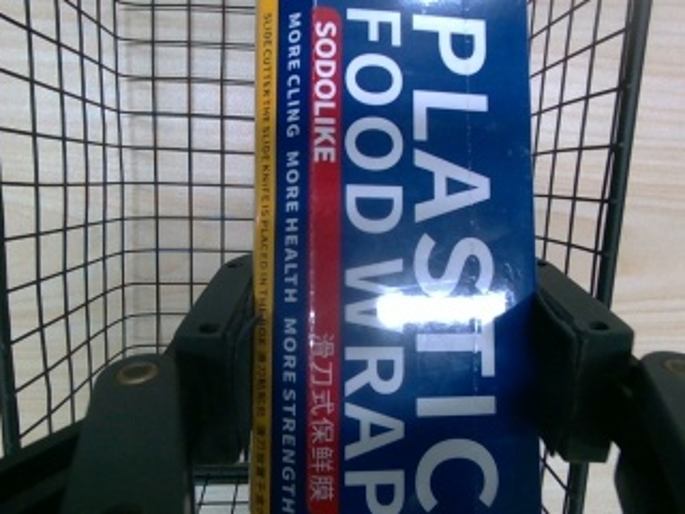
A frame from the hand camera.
* **nearer of the spot at pixel [542, 106] and the spot at pixel [403, 397]:** The spot at pixel [403, 397]
* **larger camera distance the spot at pixel [602, 414] or the spot at pixel [5, 414]:** The spot at pixel [5, 414]
* **viewer distance to the spot at pixel [330, 191]:** 0.078 m
* **the spot at pixel [450, 240] depth:** 0.080 m
* **the spot at pixel [484, 465] depth estimate:** 0.078 m
* **3D dist the spot at pixel [450, 240] to the spot at pixel [330, 191]:** 0.022 m
